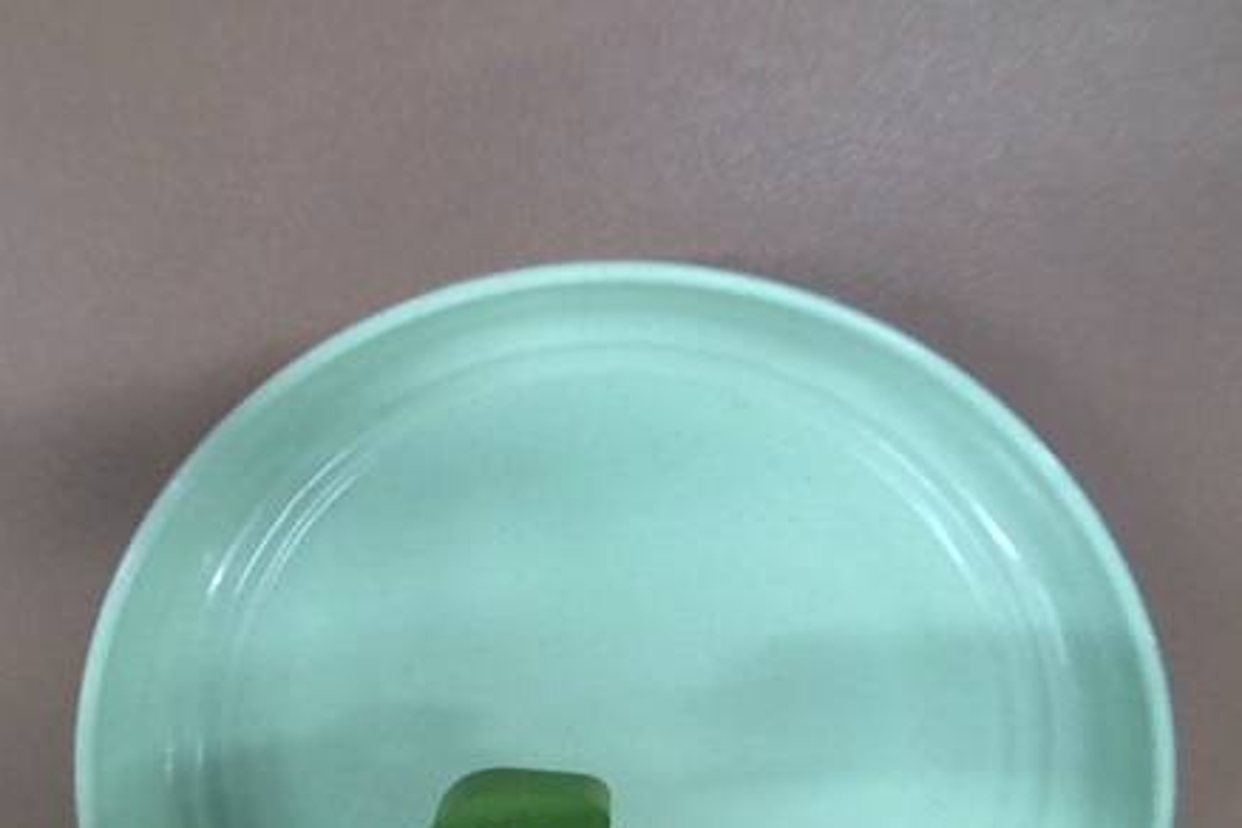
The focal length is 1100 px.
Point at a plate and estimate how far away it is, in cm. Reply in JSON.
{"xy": [662, 528], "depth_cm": 20.9}
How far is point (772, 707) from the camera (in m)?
0.215
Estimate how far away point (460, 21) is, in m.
0.196
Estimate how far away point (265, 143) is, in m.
0.202
